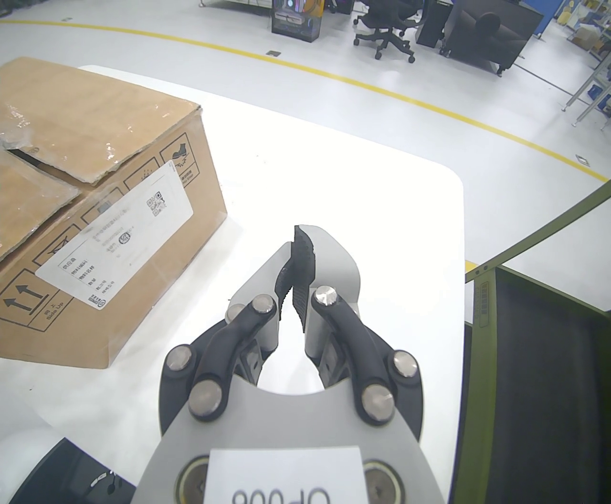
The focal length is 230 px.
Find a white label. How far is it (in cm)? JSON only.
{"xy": [115, 234], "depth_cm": 18.2}
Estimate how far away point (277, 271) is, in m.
0.10
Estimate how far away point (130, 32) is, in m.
2.11
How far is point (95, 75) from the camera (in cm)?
22.5
